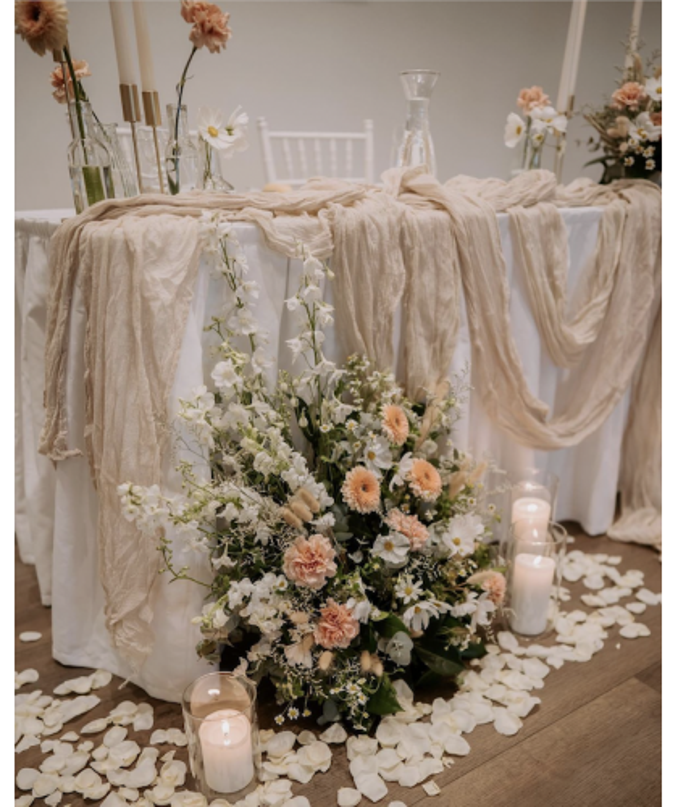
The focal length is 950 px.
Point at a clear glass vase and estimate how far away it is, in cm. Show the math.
Pixel: (223, 735)
Endpoints: (217, 673), (231, 802)
Span in pixels = sqrt((231 - 217)^2 + (802 - 673)^2) = 130 px
Real span ≈ 19.1 cm
Distance from the camera = focal length * real span / span in pixels = 950 * 19.1 / 130 = 139.6 cm
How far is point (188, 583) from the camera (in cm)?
151.5
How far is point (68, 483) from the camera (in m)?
1.588
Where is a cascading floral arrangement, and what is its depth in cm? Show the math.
Pixel: (328, 515)
Endpoints: (207, 220), (396, 709)
Span in pixels = sqrt((396 - 207)^2 + (709 - 220)^2) = 524 px
Real span ≈ 84.5 cm
Distance from the camera = focal length * real span / span in pixels = 950 * 84.5 / 524 = 153.2 cm
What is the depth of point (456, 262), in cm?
167.5
